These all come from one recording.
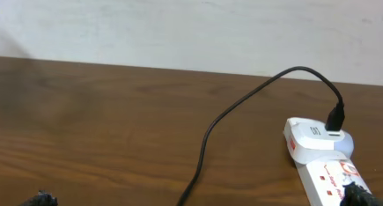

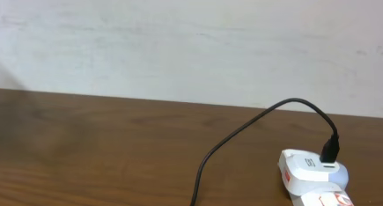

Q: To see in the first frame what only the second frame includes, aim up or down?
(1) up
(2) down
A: (1) up
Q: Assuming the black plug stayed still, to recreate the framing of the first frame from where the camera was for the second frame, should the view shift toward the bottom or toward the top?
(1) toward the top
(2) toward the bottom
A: (2) toward the bottom
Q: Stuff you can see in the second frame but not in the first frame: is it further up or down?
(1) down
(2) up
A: (2) up
